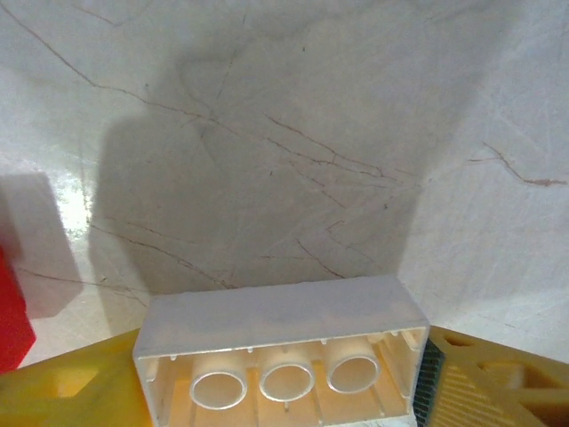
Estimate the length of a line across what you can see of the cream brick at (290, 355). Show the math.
Real size ≈ 6.4 cm
Endpoints: (136, 368), (425, 345)
Apparent size = √((425 - 136)² + (368 - 345)²) = 290 px
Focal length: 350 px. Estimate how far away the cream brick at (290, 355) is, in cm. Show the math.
Depth = focal length · real size / apparent size = 350 · 6.4 / 290 = 7.7 cm
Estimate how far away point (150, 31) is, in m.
0.067
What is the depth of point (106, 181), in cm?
7.8
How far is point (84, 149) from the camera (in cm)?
7.5
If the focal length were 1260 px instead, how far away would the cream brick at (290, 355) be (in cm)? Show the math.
Depth = focal length · real size / apparent size = 1260 · 6.4 / 290 = 27.8 cm
